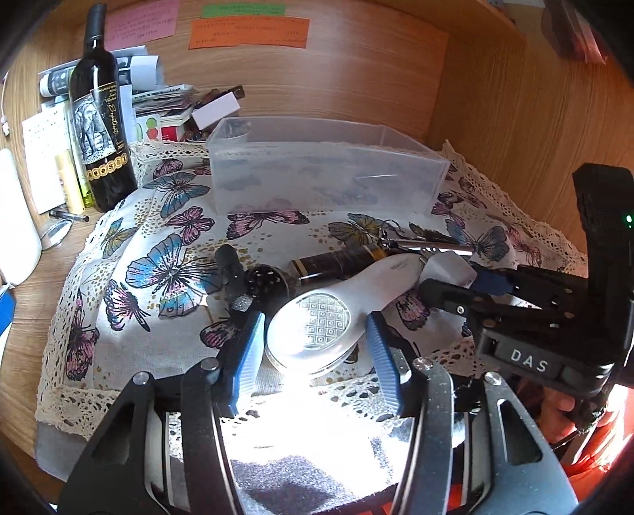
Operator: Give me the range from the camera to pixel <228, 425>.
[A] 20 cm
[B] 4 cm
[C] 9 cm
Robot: [C]
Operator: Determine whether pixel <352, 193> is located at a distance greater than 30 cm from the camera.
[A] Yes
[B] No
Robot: [B]
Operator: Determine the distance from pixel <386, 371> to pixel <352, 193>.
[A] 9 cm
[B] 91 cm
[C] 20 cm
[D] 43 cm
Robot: [C]
